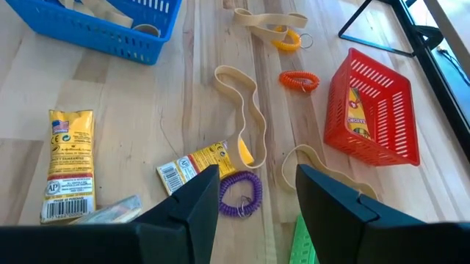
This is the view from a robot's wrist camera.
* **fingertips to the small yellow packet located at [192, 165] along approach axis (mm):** 114
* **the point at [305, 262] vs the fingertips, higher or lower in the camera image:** lower
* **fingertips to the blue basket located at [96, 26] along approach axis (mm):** 151
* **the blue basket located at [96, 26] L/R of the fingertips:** left
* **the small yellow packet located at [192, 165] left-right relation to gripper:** left
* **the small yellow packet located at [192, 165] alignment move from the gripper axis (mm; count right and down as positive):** (-58, 59)
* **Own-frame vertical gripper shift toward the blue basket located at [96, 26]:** up
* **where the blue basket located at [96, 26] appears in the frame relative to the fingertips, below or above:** above
